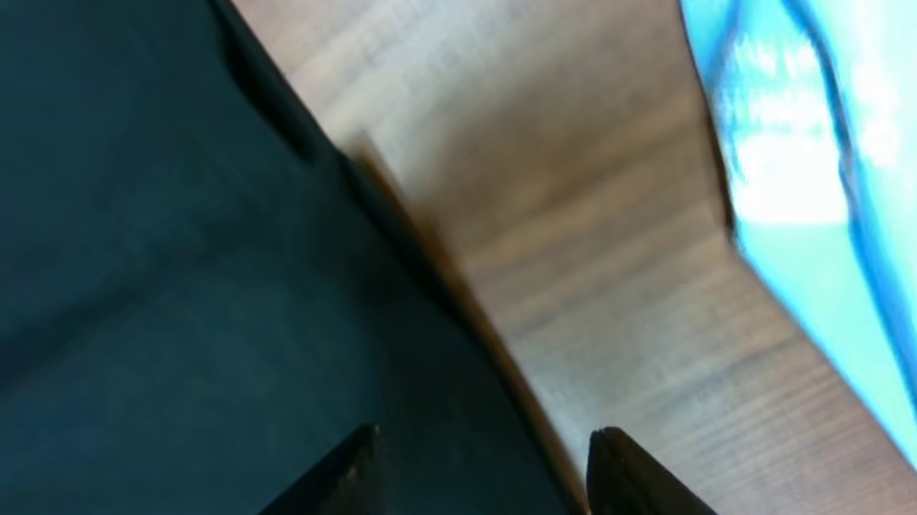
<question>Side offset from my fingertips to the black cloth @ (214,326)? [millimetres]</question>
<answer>left: 80 mm</answer>
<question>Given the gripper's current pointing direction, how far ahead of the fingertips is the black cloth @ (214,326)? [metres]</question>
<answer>0.058 m</answer>
